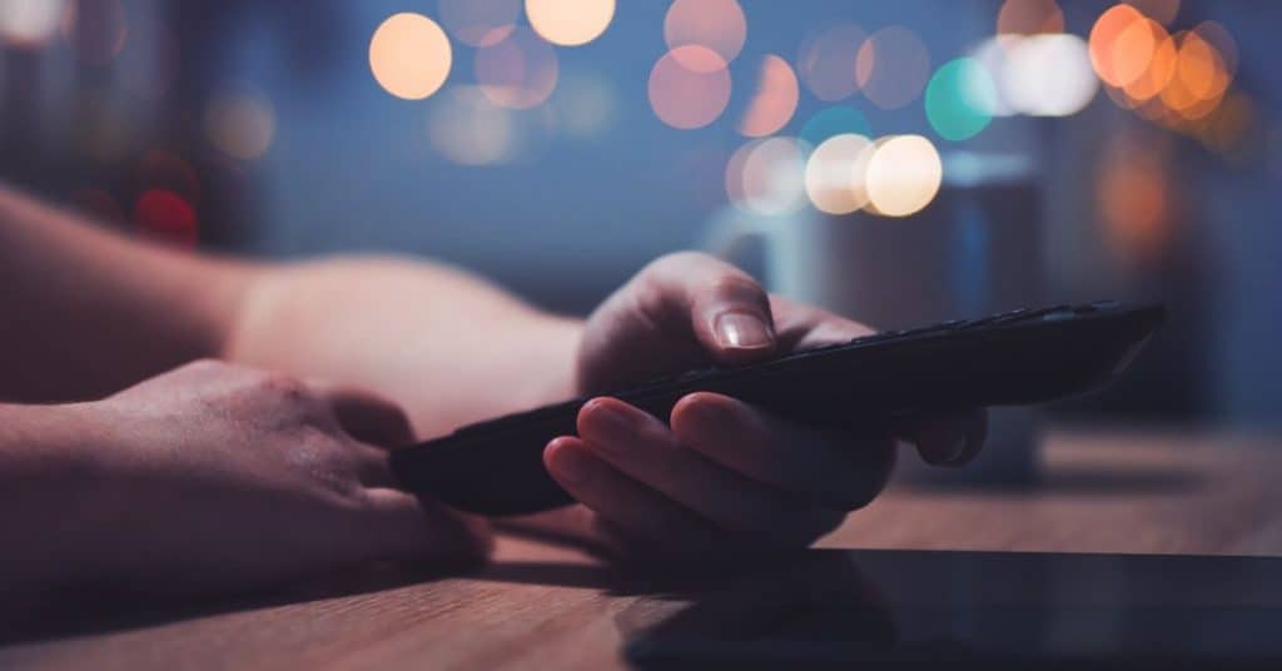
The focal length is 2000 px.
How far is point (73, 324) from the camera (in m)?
0.584
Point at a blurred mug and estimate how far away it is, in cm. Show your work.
Location: (919, 274)
Opposite edges: (728, 208), (1037, 416)
Span in pixels = sqrt((1037 - 728)^2 + (416 - 208)^2) = 372 px
Physical span: about 11.5 cm
Distance from the camera = focal length * physical span / span in pixels = 2000 * 11.5 / 372 = 61.8 cm
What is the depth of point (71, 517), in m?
0.390
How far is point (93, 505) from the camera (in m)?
0.394
